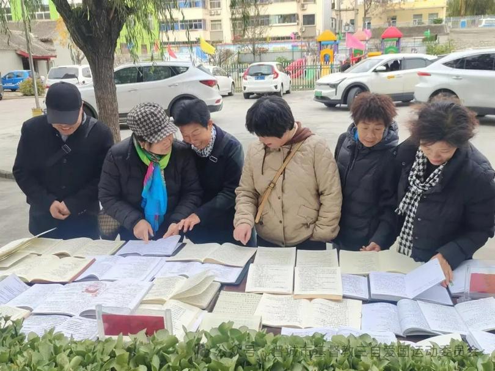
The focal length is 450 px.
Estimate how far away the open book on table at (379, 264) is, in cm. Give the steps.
Edges: (339, 265), (420, 264)
Physical size ≈ 34.6 cm
Apparent size = √((420 - 339)² + (265 - 264)²) = 81 px
Distance from the camera = focal length · physical size / apparent size = 450 · 34.6 / 81 = 192.2 cm
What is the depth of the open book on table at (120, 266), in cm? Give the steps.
Edges: (75, 280), (165, 258)
Physical size ≈ 39.7 cm
Apparent size = √((165 - 75)² + (280 - 258)²) = 93 px
Distance from the camera = focal length · physical size / apparent size = 450 · 39.7 / 93 = 192.1 cm
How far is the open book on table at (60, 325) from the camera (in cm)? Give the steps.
Edges: (22, 322), (98, 331)
Physical size ≈ 26.0 cm
Apparent size = √((98 - 22)² + (331 - 322)²) = 77 px
Distance from the camera = focal length · physical size / apparent size = 450 · 26.0 / 77 = 151.9 cm
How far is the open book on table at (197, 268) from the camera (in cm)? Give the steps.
Edges: (160, 268), (244, 276)
Physical size ≈ 35.5 cm
Apparent size = √((244 - 160)² + (276 - 268)²) = 84 px
Distance from the camera = focal length · physical size / apparent size = 450 · 35.5 / 84 = 190.2 cm
